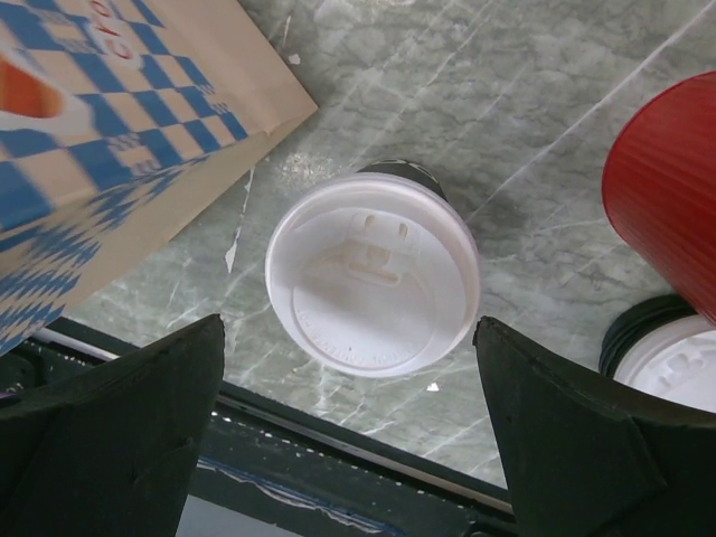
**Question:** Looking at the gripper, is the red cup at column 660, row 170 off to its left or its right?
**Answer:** I'd say right.

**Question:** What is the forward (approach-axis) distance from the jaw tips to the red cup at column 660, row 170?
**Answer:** 7.4 cm.

